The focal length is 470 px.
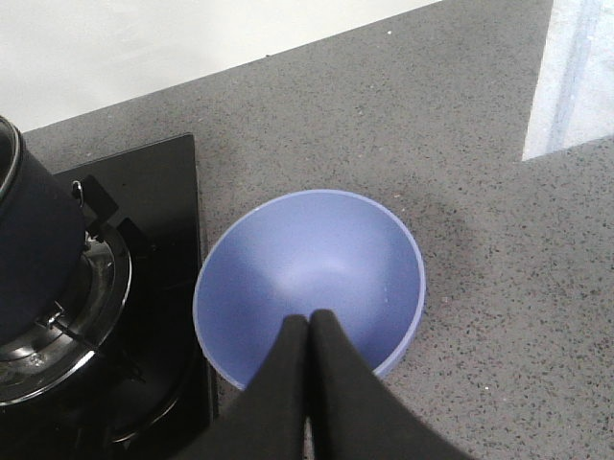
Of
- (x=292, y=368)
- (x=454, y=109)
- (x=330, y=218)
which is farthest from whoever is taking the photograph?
(x=454, y=109)

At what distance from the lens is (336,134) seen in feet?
1.575

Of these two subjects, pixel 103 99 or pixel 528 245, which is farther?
pixel 103 99

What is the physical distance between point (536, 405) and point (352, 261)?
15.3 cm

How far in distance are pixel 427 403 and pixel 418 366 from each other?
0.082ft

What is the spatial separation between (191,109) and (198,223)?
176mm

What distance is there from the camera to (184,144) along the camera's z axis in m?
0.512

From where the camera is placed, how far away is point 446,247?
14.84 inches

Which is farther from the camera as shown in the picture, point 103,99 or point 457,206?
point 103,99

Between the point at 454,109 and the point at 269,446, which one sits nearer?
the point at 269,446

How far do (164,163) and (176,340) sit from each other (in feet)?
0.682

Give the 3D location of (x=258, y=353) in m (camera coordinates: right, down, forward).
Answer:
(-0.036, 0.092, 0.324)

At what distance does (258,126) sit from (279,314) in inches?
9.18

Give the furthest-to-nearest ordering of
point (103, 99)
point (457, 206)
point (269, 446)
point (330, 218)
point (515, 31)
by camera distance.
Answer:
point (103, 99) > point (515, 31) > point (457, 206) > point (330, 218) > point (269, 446)

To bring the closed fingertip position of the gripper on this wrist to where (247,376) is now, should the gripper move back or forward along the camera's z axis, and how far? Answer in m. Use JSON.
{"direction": "forward", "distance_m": 0.170}

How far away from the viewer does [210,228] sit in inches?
17.34

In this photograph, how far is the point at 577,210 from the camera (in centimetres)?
37.3

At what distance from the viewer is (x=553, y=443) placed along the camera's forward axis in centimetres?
28.3

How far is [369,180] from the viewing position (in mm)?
435

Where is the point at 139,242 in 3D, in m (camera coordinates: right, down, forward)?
(-0.161, 0.022, 0.443)

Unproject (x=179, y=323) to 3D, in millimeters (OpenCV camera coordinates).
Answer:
(-106, 84, 380)

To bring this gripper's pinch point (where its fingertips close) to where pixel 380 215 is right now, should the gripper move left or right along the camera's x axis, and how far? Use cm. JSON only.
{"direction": "right", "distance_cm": 4.7}

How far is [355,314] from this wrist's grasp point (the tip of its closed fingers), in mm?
240

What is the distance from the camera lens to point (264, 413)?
7.2 cm

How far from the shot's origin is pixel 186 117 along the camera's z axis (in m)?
0.546

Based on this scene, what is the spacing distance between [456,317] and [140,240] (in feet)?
0.951

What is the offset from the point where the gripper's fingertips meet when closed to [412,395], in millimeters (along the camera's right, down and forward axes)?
(67, 86, 199)
